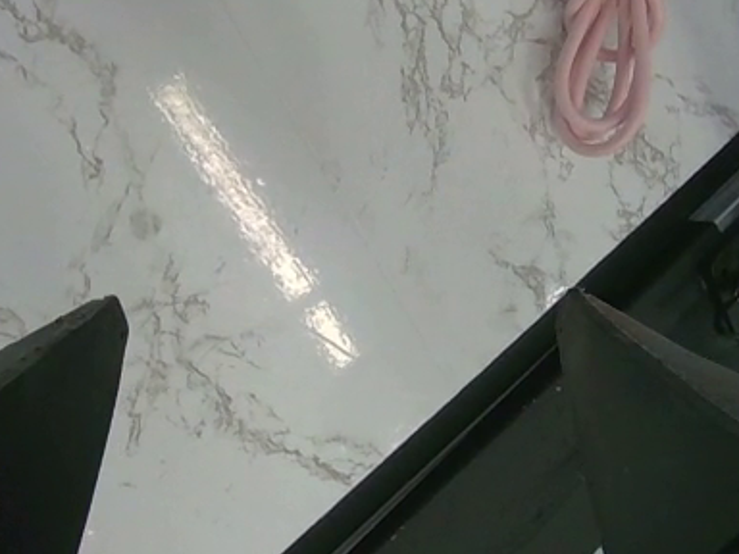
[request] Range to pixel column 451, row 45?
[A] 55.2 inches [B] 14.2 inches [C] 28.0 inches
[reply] B
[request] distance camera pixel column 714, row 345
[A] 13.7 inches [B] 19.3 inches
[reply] B
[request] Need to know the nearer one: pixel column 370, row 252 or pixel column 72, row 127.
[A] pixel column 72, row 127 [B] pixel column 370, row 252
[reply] A
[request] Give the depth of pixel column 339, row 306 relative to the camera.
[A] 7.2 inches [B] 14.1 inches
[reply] B
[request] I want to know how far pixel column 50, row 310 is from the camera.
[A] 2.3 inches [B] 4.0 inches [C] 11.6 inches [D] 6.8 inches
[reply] C
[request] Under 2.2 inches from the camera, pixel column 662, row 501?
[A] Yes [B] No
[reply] B
